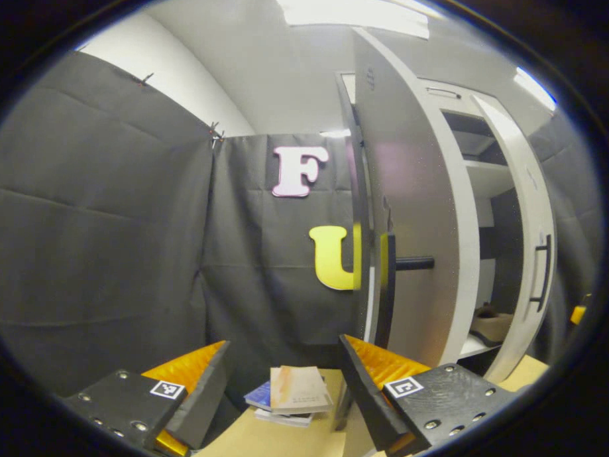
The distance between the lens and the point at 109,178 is 45.7 cm.
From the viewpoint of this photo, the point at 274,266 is 92.8 cm away.
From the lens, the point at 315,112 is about 264.5 cm away.
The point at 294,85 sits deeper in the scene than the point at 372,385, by 203.9 cm.
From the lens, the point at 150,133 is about 64.0 cm away.
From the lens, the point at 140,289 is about 54.7 cm away.
